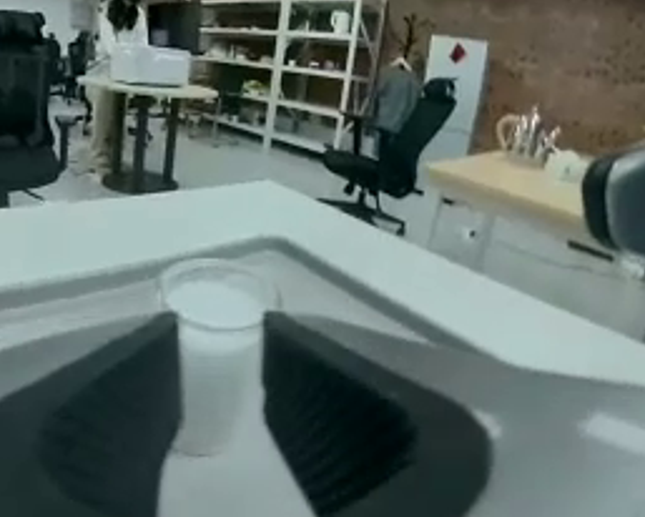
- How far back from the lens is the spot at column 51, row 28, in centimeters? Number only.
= 310.0
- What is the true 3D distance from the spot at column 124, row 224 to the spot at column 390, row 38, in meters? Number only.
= 3.215
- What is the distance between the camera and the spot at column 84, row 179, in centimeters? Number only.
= 171.5
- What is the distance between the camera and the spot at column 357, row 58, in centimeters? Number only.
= 301.2
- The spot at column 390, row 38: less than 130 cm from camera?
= No
